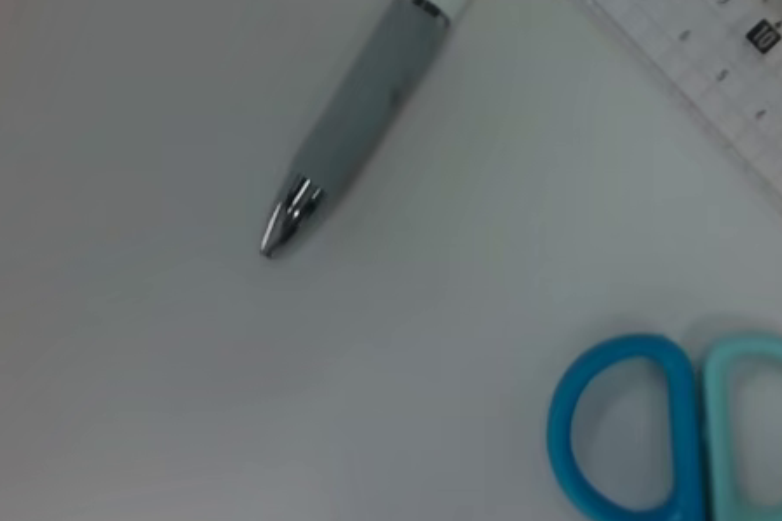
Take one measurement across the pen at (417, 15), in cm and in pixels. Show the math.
Physical span: about 1.2 cm
Edges: (393, 0), (446, 33)
Apparent span = sqrt((446 - 393)^2 + (33 - 0)^2) = 62 px
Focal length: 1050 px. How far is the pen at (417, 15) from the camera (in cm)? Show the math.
Depth = focal length * physical span / apparent span = 1050 * 1.2 / 62 = 20.3 cm
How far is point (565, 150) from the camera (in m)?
0.20
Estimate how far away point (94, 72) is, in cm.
20.5
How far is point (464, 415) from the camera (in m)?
0.19
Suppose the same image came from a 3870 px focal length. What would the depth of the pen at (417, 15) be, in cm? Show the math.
Depth = focal length * physical span / apparent span = 3870 * 1.2 / 62 = 74.9 cm
